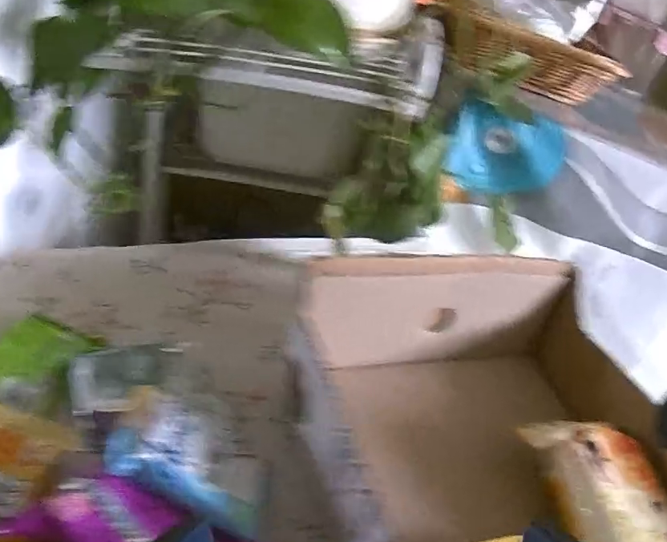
Point x=119, y=281 is it farther from camera than point x=321, y=117? (yes/no)
=> No.
How much distance separates the camera from point x=636, y=503 in mm? A rough figure will do.
=> 263 millimeters.
From where this photo was taken, how far away is point x=318, y=260 in mm? A rough figure will do.
=> 305 millimeters.
Guess how far point x=373, y=153 is from the lens. I need it in mm. A rough figure will do.
=> 422 millimeters.
How far off is point x=232, y=175 from whoever took this picture in mm? A rough figure will do.
=> 672 millimeters.
I'm wondering how far point x=232, y=175 is from point x=636, y=503. I need it in mm. A rough figure will do.
=> 541 millimeters.
From the camera, how far is point x=466, y=277 in mm? A rough figure will do.
=> 346 millimeters.
